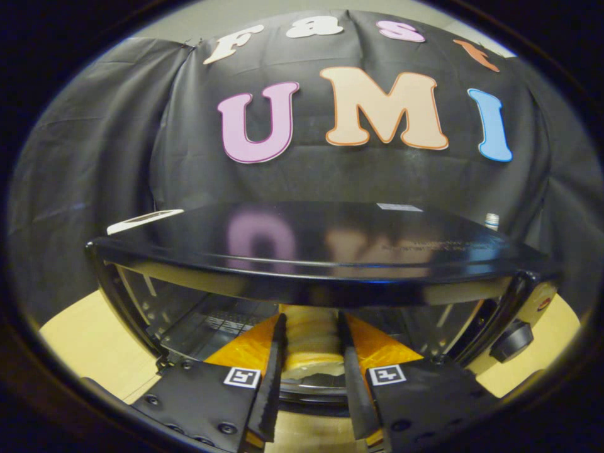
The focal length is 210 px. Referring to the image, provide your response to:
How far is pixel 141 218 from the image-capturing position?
17.34 inches

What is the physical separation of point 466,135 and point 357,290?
2.118 ft

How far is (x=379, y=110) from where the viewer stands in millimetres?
443

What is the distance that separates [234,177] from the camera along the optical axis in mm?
626

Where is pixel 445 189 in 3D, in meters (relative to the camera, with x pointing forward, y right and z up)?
(0.463, 0.396, 0.125)

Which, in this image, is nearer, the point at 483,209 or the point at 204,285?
the point at 204,285

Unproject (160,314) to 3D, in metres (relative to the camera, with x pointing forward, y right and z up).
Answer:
(0.153, -0.145, -0.099)

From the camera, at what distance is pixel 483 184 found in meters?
0.42

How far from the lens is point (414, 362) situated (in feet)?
0.19

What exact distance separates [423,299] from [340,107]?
576 mm

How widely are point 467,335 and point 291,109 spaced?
2.109ft

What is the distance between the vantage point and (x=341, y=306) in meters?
0.07

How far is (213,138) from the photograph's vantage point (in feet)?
1.99

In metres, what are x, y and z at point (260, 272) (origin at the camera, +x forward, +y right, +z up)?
(0.070, -0.015, -0.019)

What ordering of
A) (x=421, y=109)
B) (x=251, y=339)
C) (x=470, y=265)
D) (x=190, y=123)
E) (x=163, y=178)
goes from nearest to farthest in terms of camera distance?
(x=470, y=265)
(x=251, y=339)
(x=421, y=109)
(x=190, y=123)
(x=163, y=178)

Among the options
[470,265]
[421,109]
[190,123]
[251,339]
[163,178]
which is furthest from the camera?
[163,178]

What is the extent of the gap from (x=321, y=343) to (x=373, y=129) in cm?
55.2

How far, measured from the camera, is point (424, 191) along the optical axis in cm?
48.3

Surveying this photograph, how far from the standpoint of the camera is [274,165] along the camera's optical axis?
1.877ft

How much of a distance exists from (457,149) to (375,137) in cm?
24.8

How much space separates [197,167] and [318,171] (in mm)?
441

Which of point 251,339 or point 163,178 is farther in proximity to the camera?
point 163,178

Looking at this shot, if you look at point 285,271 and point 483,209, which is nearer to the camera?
point 285,271
